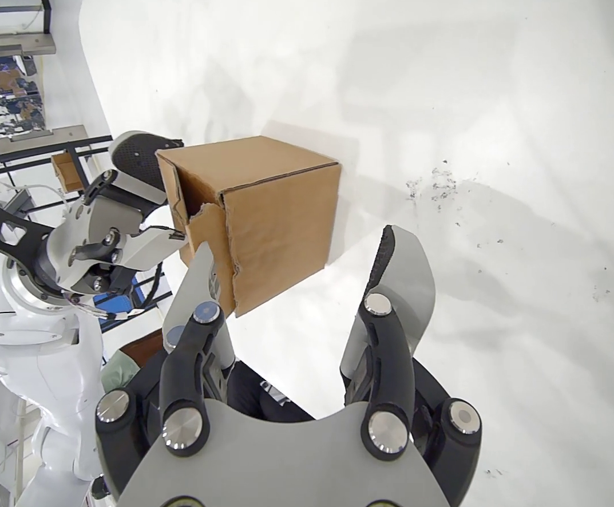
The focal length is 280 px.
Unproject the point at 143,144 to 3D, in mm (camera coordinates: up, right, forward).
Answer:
(76, -116, 181)

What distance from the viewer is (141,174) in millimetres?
192

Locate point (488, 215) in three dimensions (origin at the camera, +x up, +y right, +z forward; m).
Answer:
(0.017, 0.080, 0.120)

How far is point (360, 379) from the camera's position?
0.076 metres

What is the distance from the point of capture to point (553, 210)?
0.337ft

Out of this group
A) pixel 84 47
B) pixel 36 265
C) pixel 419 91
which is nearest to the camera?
pixel 419 91

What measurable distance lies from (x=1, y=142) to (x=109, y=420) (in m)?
4.213

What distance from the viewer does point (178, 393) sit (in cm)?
6.3

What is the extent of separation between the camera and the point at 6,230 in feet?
0.653

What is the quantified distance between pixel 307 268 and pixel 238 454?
143mm

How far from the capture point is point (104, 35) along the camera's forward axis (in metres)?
0.341

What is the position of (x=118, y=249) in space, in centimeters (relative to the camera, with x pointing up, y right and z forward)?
(0.2, -12.4, 17.2)

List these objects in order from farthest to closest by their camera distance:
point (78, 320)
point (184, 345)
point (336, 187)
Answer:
point (78, 320)
point (336, 187)
point (184, 345)

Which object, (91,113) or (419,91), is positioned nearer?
(419,91)

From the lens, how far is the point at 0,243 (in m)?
0.188

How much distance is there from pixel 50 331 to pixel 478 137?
388mm

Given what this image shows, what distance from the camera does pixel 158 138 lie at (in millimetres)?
187

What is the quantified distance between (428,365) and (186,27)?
325 mm

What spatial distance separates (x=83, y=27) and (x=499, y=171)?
63.0 centimetres

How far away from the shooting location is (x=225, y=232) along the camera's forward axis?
0.128 metres

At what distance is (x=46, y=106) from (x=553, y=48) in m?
5.706

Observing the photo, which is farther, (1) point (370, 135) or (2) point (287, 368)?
(2) point (287, 368)

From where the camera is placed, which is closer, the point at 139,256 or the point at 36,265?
the point at 139,256
